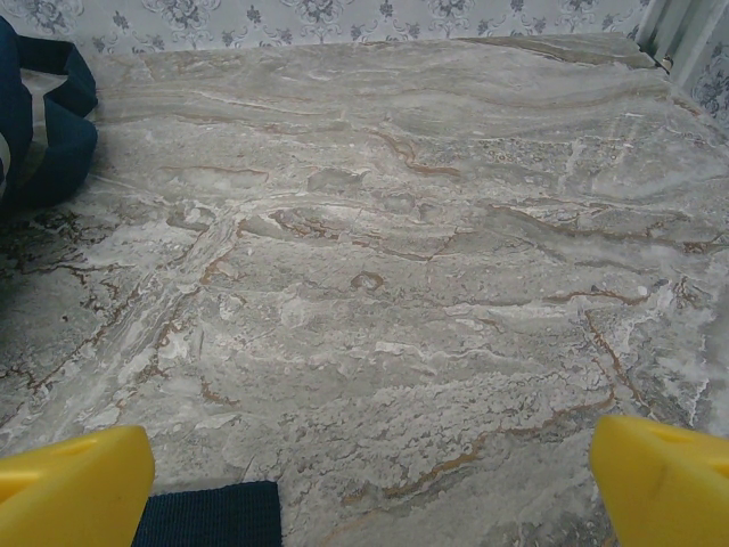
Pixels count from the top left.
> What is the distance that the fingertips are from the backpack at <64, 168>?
~23.2 centimetres.
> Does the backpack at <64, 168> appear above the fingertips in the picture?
Yes.
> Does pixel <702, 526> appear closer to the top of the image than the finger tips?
No.
